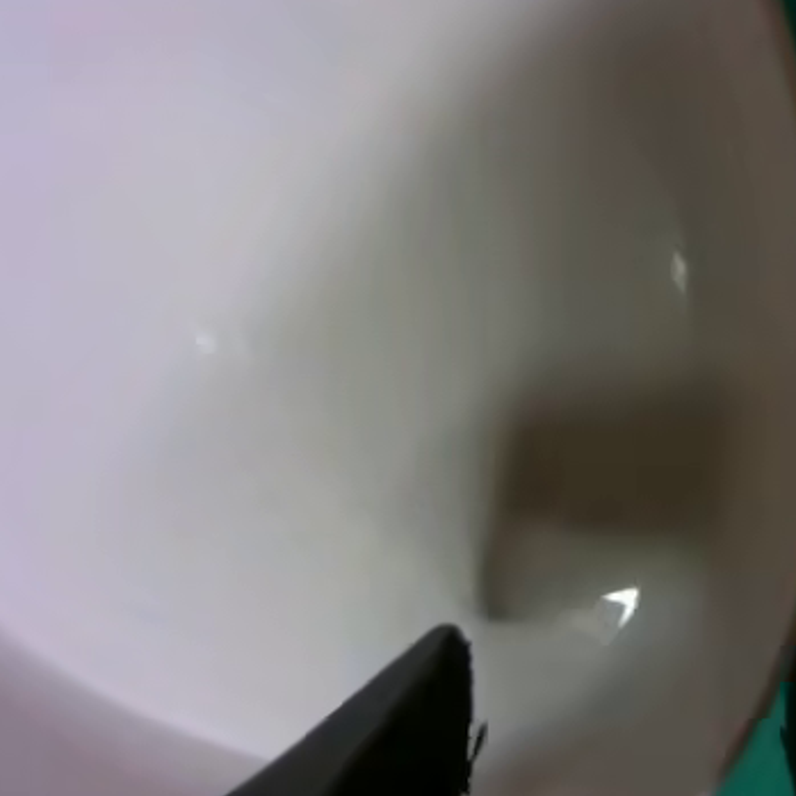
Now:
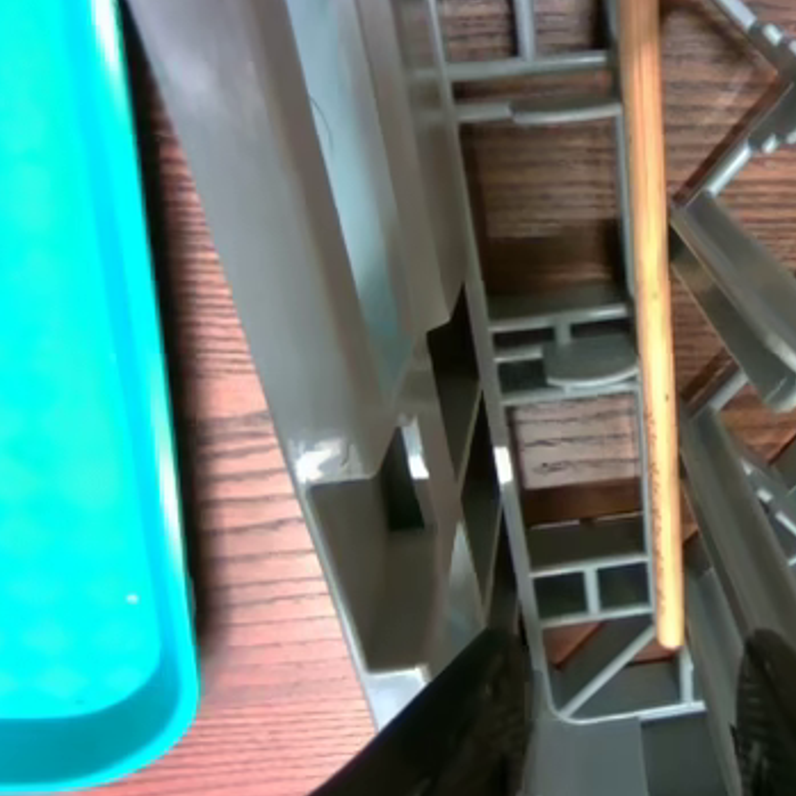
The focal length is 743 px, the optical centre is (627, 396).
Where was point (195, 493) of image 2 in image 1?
out of view
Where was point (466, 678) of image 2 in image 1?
on the gripper
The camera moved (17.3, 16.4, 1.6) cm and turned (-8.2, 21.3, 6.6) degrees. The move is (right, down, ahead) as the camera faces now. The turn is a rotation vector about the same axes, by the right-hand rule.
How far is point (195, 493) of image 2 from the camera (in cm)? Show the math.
Same point in image 1: out of view, so can't triangulate
Depth by eye ≈ 19.1 cm
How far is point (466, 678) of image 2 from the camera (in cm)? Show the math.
Same point in image 1: it moves with the camera, so can't triangulate
Depth by eye ≈ 7.7 cm
